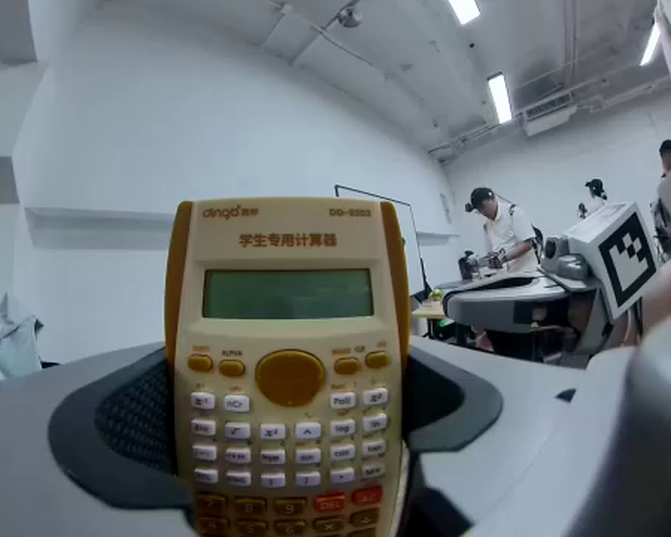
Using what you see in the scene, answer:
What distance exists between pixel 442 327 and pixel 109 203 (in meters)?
2.716

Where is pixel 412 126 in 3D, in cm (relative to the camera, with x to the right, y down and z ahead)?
(126.5, -209.2, 301.3)

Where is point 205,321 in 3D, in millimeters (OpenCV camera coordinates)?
(-43, 19, 68)

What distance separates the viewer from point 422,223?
2861 mm

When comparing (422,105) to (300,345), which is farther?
(422,105)

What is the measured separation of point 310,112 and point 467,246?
3805mm

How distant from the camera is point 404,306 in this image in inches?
3.21

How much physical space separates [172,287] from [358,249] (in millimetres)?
67

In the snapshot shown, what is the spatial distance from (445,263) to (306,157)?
2851mm

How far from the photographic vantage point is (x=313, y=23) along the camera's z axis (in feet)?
3.775

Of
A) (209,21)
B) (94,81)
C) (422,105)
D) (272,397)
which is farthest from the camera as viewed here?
(422,105)

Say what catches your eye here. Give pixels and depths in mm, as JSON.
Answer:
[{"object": "upright calculator", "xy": [287, 381], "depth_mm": 69}]

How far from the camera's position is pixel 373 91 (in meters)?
2.171

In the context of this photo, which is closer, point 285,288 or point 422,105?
point 285,288

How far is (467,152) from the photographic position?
3.924 m

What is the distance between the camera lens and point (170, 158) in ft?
2.658

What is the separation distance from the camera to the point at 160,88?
2.405 ft

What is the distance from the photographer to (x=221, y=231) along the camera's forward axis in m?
0.071
